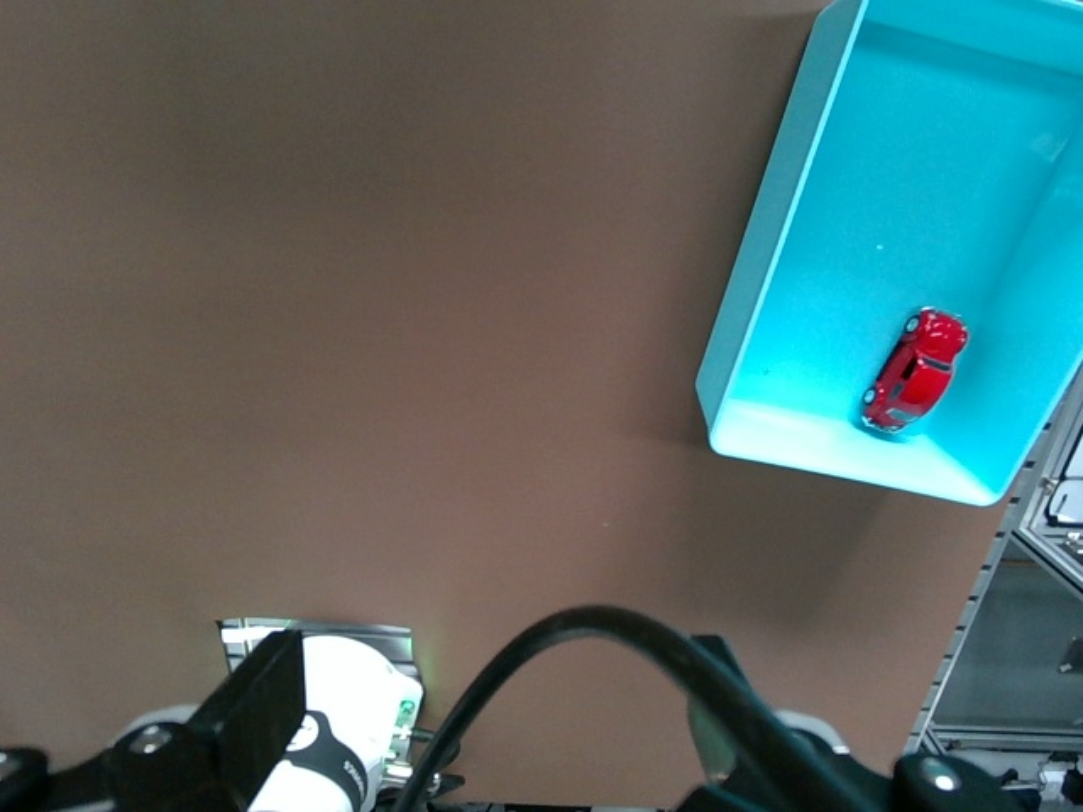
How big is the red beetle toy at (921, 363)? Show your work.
True span ≈ 10.1 cm
Edges: (883, 432), (950, 315)
Apparent span = √((950 - 883)² + (432 - 315)²) = 135 px
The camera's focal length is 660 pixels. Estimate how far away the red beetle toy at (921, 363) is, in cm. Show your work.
Depth = focal length · true span / apparent span = 660 · 10.1 / 135 = 49.4 cm
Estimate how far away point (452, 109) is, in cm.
44.5
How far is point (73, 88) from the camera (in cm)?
43.1
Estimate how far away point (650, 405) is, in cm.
55.0
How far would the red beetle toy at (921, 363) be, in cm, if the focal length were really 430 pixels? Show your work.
Depth = focal length · true span / apparent span = 430 · 10.1 / 135 = 32.2 cm
